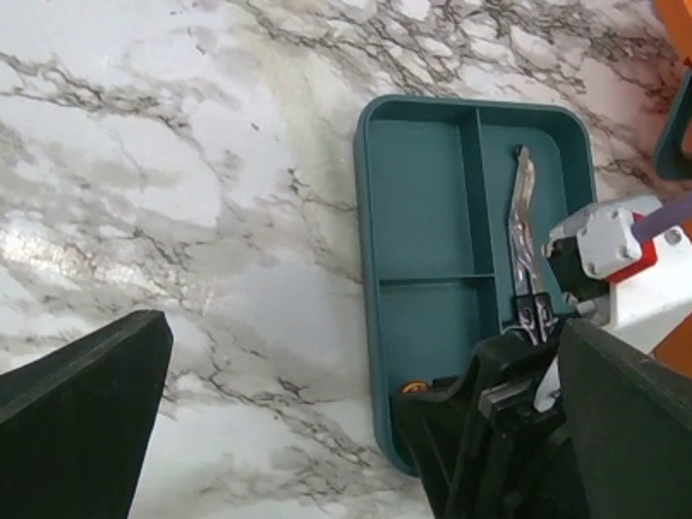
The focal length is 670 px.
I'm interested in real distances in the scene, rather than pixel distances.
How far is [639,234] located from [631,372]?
119 millimetres

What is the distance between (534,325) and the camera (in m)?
0.419

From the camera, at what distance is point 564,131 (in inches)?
17.34

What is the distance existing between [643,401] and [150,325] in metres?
0.095

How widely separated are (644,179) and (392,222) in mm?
198

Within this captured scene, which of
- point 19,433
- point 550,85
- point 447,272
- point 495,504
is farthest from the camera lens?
point 550,85

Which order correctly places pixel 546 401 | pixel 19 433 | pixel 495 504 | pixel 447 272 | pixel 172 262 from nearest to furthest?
pixel 19 433
pixel 546 401
pixel 495 504
pixel 172 262
pixel 447 272

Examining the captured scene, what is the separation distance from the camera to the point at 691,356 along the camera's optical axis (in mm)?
409

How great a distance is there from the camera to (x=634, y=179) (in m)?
0.464

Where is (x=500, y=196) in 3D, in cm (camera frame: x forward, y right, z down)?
(43.1, 10.1, -4.1)

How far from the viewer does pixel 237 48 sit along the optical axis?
399 mm

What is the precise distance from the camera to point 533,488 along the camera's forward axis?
10.09 inches

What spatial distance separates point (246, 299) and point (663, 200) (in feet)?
1.001

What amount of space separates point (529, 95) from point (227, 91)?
0.668ft

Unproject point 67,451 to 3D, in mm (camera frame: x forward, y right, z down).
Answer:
(106, -43, 30)

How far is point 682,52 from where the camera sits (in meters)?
0.391

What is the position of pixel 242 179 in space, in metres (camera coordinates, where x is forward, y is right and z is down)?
(0.386, -0.058, -0.045)

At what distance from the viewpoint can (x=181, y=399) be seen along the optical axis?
1.170 feet

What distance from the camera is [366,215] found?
38.3cm

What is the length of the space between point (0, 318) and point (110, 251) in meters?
0.061

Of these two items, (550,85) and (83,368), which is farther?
(550,85)

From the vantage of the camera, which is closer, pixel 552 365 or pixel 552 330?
pixel 552 365

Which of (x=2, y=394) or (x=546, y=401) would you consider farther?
(x=546, y=401)
